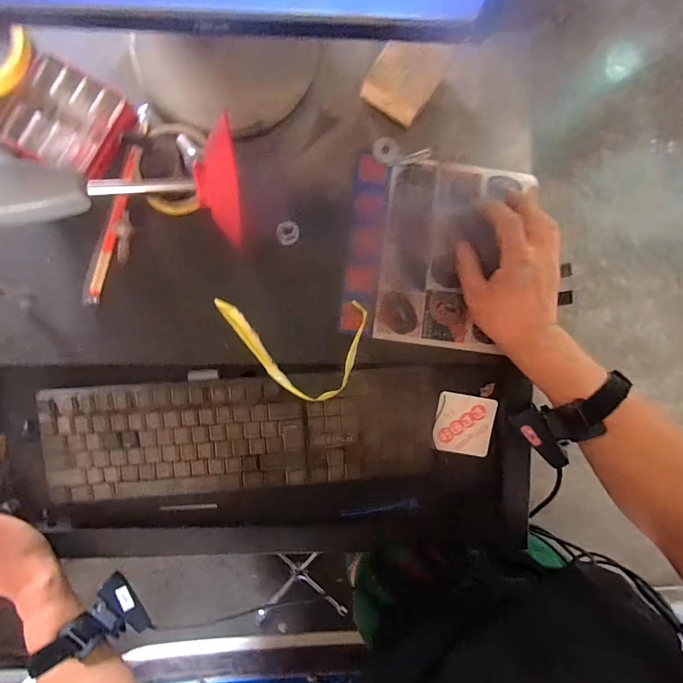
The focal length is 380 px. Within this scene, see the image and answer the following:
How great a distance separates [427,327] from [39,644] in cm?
50.5

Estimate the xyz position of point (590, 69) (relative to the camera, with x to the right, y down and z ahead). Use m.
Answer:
(0.957, -1.046, 1.697)

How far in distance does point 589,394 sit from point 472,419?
0.399 ft

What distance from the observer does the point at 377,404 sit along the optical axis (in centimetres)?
42.9

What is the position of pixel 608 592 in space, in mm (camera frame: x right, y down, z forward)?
(284, 273, 415)

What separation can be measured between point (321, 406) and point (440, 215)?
25.5cm

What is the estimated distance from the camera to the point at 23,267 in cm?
35.3

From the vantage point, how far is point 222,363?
421mm

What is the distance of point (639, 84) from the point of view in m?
1.821

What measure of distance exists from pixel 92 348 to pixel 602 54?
2127mm

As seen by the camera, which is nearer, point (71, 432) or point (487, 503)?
point (71, 432)

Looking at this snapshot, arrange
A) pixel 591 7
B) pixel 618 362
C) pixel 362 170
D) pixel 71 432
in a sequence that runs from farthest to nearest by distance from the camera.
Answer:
pixel 591 7 > pixel 618 362 > pixel 362 170 > pixel 71 432

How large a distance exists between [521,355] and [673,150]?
5.835 ft

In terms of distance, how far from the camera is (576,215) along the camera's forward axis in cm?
153.4

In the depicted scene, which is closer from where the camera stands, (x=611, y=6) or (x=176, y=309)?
(x=176, y=309)

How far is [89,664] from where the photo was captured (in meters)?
0.319

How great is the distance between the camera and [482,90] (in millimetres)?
488

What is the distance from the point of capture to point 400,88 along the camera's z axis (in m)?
0.442

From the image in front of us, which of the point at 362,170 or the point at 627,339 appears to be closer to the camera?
the point at 362,170

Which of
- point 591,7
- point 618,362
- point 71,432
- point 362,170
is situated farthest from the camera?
point 591,7

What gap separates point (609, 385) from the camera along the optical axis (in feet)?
1.226

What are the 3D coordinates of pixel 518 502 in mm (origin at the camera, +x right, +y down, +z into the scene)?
(204, 191, 452)

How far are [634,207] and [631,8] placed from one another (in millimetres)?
726
